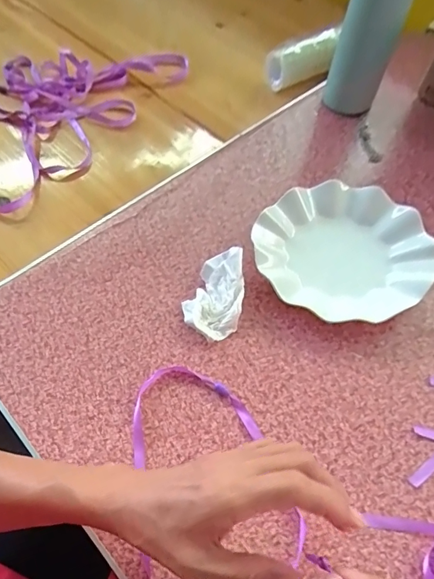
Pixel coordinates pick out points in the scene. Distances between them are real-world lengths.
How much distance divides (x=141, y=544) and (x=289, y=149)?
0.52 metres

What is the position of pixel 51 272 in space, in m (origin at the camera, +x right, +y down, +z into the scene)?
(-0.192, -0.014, 0.485)

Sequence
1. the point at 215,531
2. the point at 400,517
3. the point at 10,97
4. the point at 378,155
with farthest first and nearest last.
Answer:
the point at 10,97 > the point at 378,155 > the point at 400,517 > the point at 215,531

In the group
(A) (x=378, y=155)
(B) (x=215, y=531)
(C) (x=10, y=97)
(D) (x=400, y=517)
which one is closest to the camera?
(B) (x=215, y=531)

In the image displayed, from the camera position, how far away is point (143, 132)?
2.288 feet

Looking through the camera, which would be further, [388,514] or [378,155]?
[378,155]

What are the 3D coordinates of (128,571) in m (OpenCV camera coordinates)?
(-0.072, 0.232, 0.302)

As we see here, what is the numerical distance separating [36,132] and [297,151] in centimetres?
36.1

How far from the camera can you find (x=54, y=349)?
1.402 feet

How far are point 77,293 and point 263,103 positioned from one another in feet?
1.38

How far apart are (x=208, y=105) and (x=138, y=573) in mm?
627

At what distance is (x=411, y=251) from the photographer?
511 millimetres

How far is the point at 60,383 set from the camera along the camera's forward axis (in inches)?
15.88

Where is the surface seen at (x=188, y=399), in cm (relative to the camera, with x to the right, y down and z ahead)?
(-3.0, 11.0, 40.4)

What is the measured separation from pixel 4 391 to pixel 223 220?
31.4 centimetres

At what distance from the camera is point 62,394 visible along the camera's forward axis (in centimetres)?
39.6

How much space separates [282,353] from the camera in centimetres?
44.5

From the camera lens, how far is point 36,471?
11.53 inches

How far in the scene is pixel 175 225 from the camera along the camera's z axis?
1.755 ft

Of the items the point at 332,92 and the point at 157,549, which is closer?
the point at 157,549

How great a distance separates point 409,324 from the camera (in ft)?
1.55

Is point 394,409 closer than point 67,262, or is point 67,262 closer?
point 394,409

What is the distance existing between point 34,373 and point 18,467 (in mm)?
125
